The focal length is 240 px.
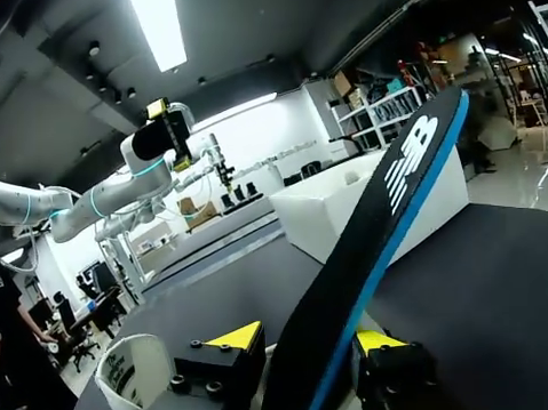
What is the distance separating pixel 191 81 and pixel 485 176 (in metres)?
5.146

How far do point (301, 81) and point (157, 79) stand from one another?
299.6 cm

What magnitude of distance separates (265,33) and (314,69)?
1.537m

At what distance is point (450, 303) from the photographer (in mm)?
193

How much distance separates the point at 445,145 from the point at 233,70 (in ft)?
17.299

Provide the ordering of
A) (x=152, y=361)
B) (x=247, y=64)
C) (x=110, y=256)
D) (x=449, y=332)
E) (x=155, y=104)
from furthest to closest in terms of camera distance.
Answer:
(x=247, y=64) → (x=110, y=256) → (x=155, y=104) → (x=449, y=332) → (x=152, y=361)

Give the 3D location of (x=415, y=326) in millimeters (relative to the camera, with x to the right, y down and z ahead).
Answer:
(146, 124, 195)

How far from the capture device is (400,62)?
2375 mm

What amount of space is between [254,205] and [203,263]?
1255 mm

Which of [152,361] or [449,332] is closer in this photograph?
[152,361]

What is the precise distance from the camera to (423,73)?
2302 mm

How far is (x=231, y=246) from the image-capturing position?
109.2 centimetres

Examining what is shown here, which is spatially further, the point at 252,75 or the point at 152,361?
the point at 252,75

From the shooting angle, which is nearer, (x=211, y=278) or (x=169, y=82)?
(x=211, y=278)

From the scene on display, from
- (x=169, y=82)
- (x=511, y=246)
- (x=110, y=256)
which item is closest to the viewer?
(x=511, y=246)

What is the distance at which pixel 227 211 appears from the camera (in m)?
3.791

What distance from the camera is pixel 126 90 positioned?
10.151 feet

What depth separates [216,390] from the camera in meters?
0.059

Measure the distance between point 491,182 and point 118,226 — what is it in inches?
149.81

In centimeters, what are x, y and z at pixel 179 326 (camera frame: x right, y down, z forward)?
(-22.7, 26.5, 46.9)

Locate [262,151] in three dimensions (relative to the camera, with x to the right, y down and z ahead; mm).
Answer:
(-245, -1087, 4780)

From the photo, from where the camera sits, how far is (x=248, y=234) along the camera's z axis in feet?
3.711

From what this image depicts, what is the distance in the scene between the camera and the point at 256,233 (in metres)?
1.095
